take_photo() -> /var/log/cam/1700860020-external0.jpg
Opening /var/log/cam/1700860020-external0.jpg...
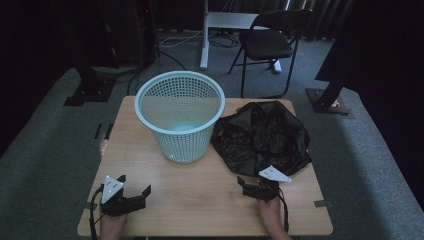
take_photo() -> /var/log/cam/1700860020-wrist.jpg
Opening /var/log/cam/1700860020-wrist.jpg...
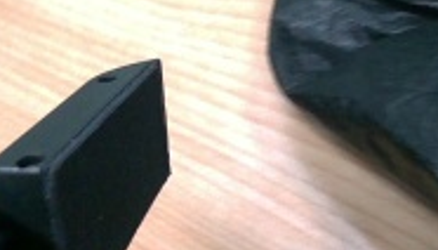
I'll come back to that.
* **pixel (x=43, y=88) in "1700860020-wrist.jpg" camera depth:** 205 mm
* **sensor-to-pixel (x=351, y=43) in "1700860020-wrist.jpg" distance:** 152 mm
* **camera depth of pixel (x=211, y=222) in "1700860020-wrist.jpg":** 149 mm
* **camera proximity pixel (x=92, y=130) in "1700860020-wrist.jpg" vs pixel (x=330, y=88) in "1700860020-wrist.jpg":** Pixel (x=92, y=130) in "1700860020-wrist.jpg"
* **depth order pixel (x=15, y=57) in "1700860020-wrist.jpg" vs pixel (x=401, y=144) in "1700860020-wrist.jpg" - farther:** Pixel (x=15, y=57) in "1700860020-wrist.jpg"
